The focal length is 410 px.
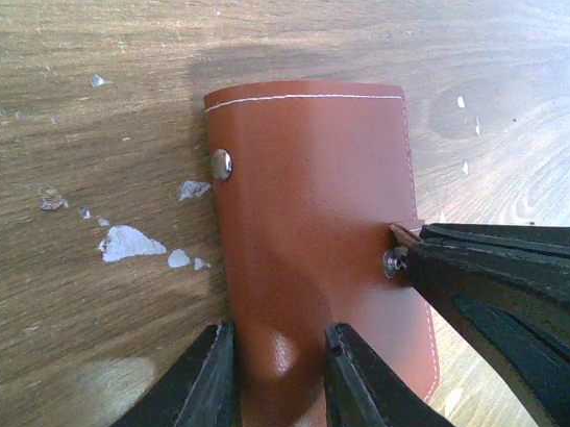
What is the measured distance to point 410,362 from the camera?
128mm

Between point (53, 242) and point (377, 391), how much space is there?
0.201 ft

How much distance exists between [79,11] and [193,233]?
0.165ft

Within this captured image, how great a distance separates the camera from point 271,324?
93 mm

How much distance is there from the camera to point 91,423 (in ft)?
0.256

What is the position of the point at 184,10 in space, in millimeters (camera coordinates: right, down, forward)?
(-23, -46, 91)

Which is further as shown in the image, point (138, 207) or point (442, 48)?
point (442, 48)

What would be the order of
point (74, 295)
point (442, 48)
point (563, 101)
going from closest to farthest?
point (74, 295) → point (442, 48) → point (563, 101)

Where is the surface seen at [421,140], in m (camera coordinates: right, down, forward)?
(0.056, -0.030, 0.168)

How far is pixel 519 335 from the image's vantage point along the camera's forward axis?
102 millimetres

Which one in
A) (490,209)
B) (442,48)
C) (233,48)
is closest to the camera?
(233,48)

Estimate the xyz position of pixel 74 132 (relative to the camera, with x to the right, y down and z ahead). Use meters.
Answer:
(-0.040, -0.015, 0.075)

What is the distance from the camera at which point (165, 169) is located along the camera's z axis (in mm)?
88

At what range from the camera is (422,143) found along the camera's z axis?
169 millimetres

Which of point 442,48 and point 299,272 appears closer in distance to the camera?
point 299,272

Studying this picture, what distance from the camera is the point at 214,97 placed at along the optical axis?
9.0 centimetres

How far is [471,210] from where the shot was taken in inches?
8.01

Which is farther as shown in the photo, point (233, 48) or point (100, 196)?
point (233, 48)

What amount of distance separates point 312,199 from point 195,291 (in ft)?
0.113

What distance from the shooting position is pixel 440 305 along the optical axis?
110mm

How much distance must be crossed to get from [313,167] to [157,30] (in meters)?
0.046

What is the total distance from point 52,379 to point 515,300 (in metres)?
0.091

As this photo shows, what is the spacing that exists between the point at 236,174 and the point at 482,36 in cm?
19.1
